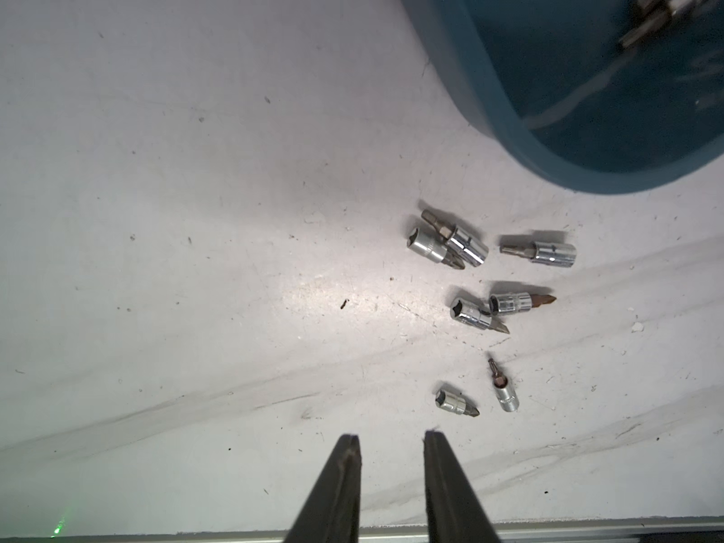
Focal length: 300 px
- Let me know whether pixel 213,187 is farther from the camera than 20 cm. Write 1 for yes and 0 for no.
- 0
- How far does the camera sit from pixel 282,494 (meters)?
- about 0.222 m
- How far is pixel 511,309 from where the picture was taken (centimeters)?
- about 16.6 cm
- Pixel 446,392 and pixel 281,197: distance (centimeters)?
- about 14.7 cm
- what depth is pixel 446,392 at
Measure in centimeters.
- about 19.2 cm
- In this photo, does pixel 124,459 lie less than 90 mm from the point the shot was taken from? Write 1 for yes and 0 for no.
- 0
